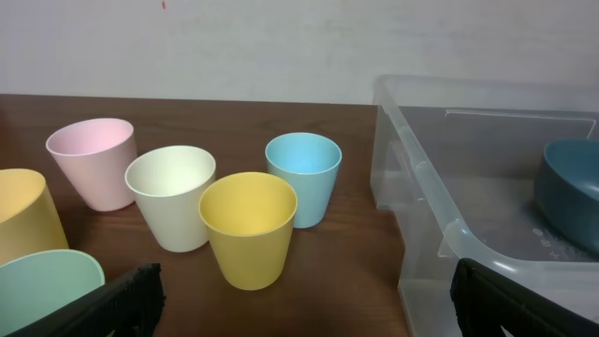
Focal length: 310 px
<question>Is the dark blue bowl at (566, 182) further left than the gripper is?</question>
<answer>No.</answer>
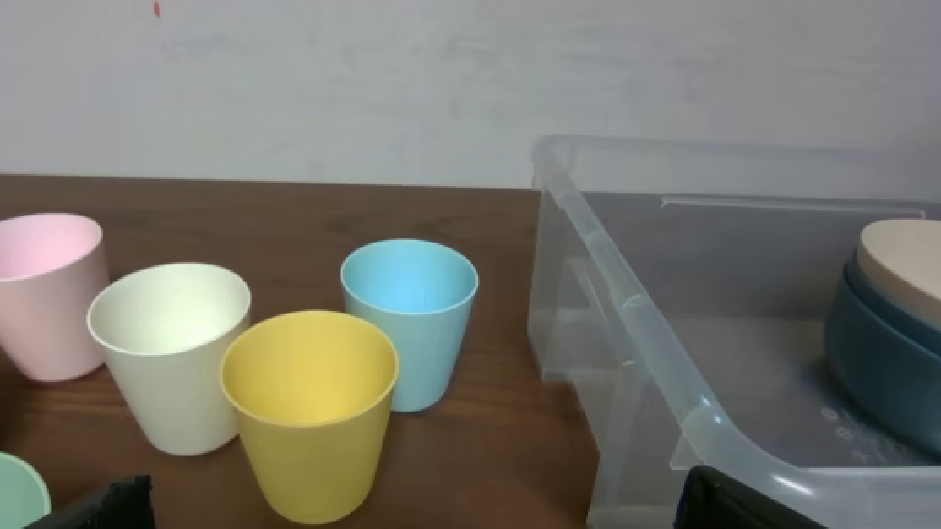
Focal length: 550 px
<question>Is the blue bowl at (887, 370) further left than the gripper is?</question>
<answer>No.</answer>
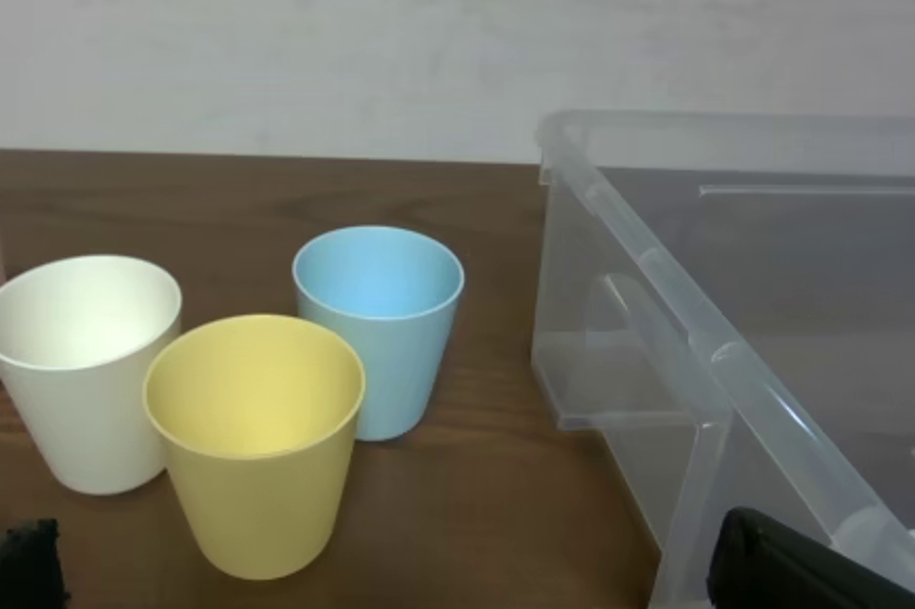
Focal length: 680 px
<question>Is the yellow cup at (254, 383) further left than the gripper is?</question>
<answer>Yes.</answer>
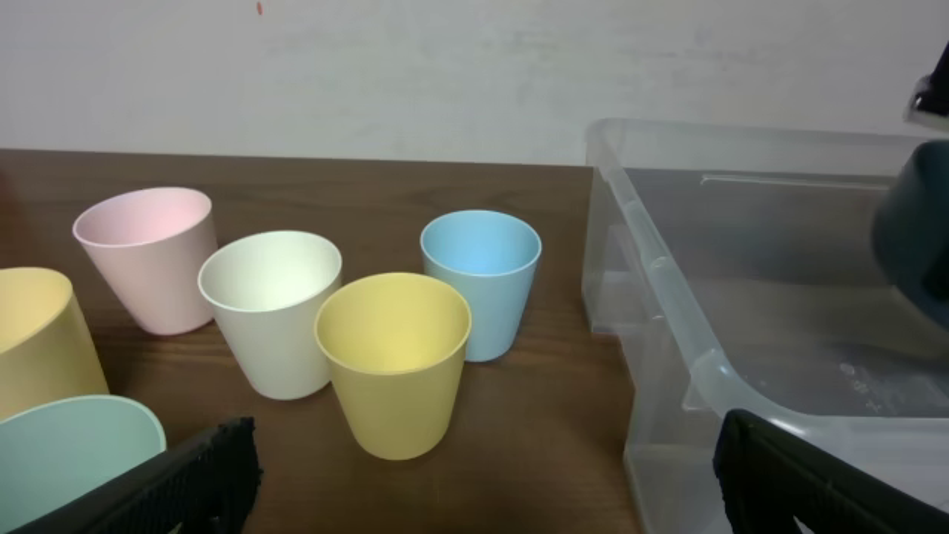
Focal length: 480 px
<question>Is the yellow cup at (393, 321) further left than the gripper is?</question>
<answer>Yes.</answer>
